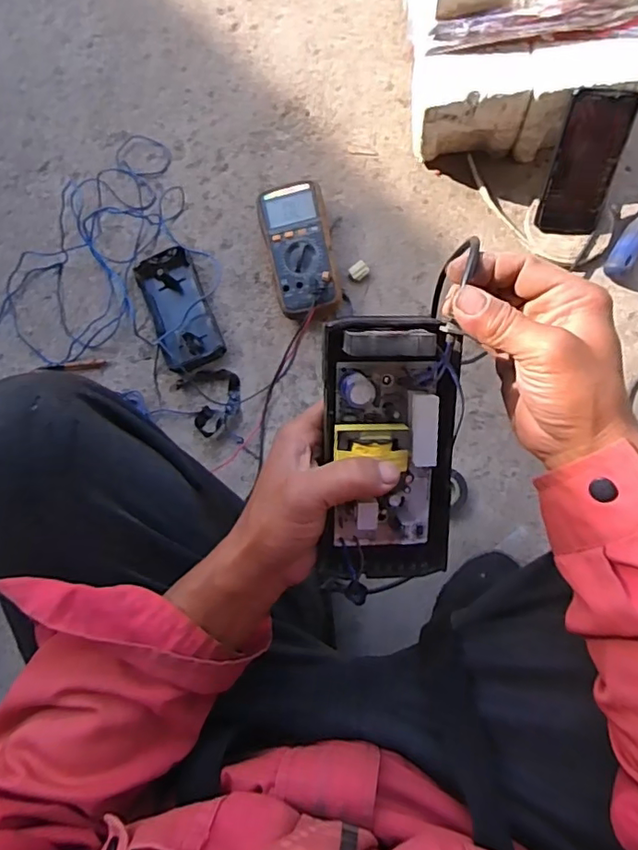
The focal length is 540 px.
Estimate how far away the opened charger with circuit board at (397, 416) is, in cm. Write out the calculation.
Edges: (392, 316), (389, 578)
True span ≈ 16.7 cm
Span in the image = sqrt((392 - 389)^2 + (578 - 316)^2) = 262 px
Depth = focal length * true span / span in the image = 540 * 16.7 / 262 = 34.4 cm
